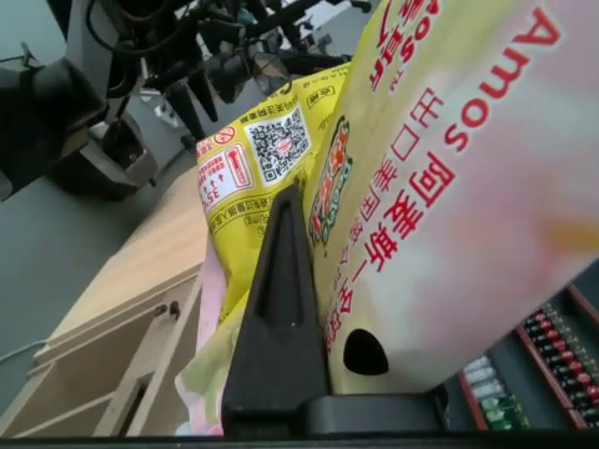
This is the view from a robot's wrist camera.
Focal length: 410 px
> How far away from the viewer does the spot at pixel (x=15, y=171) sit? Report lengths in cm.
45.3
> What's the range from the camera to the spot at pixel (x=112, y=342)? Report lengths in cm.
103.0
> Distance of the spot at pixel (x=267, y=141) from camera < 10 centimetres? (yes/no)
no
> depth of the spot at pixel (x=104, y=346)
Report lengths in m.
1.035
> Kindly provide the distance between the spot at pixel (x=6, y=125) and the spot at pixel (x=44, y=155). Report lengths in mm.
58
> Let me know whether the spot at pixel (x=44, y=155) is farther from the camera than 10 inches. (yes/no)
yes
